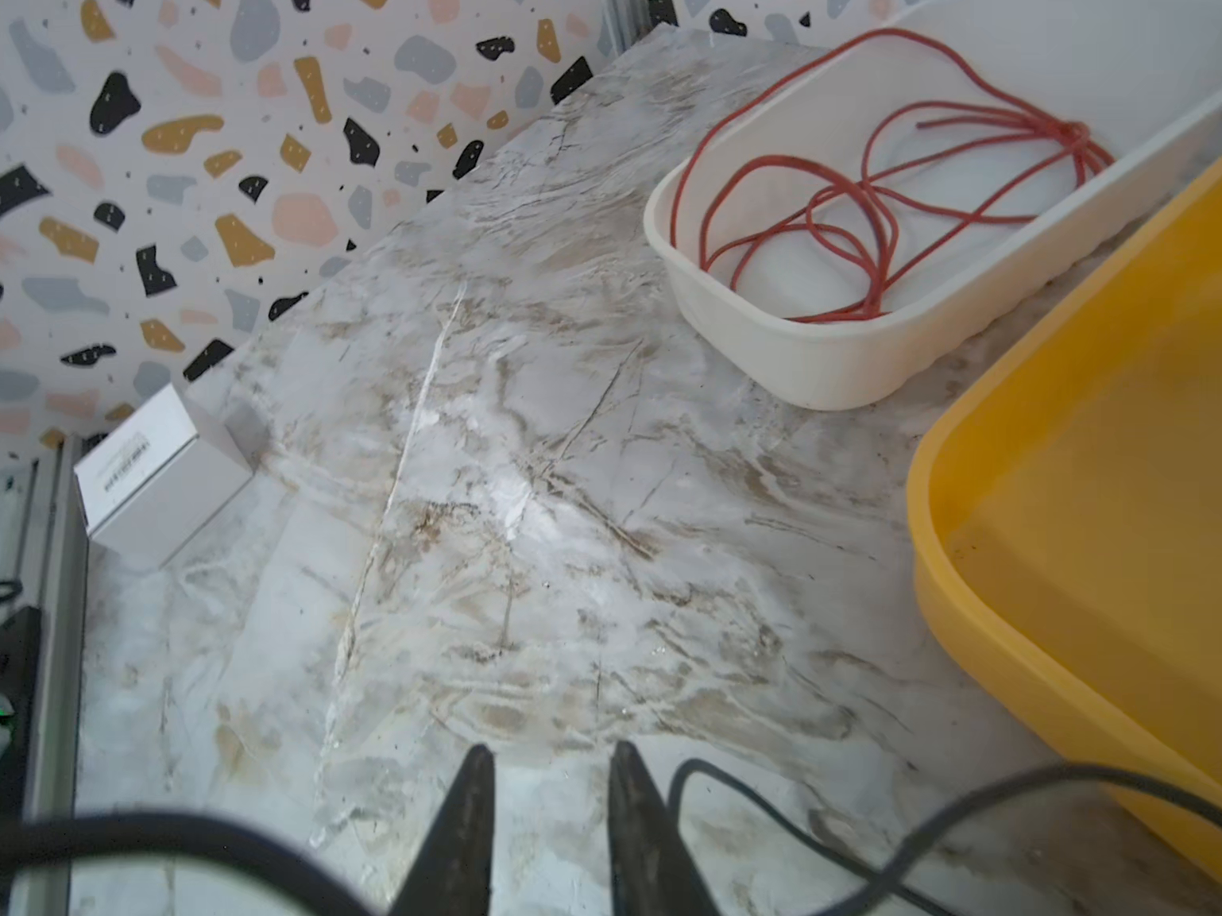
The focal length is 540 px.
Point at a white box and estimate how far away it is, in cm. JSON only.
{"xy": [168, 468], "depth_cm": 36.1}
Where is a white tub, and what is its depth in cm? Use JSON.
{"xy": [1138, 64], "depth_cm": 25.8}
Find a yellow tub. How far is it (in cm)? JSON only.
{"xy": [1116, 481], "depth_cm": 20.3}
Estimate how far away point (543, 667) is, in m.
0.25
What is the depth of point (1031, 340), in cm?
17.9
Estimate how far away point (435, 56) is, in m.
0.54
